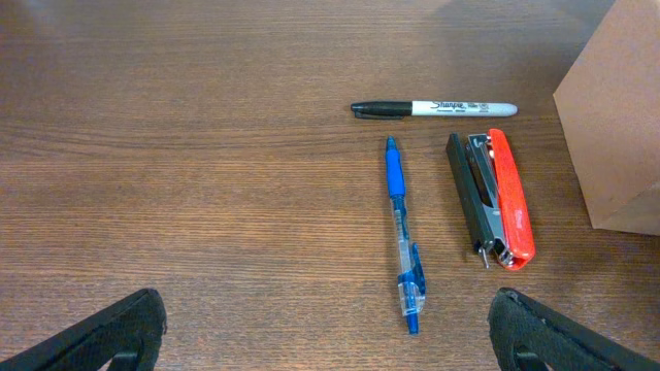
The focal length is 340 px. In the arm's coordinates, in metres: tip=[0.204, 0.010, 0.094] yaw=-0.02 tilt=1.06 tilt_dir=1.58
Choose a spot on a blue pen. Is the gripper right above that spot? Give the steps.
Blue pen: pixel (410, 273)
Where the gripper would land: (338, 359)
Gap right in the image ≈ 0.044 m
Gap up in the image ≈ 0.045 m
Image right, in the arm's axes = (cos(yaw), sin(yaw)) = (cos(-0.02), sin(-0.02)) = (1.000, -0.020)
Image up, in the arm's axes = (-sin(yaw), cos(yaw)) = (0.020, 1.000)
Move = gap right × image right + gap up × image up = 0.044 × (1.000, -0.020) + 0.045 × (0.020, 1.000) = (0.045, 0.044) m
Goal = tip + move = (0.204, 0.010) + (0.045, 0.044) = (0.249, 0.054) m
Length of the move = √(0.045² + 0.044²) = 0.063 m
Lined up (within 0.02 m)? 0.063 ≥ 0.02, so no
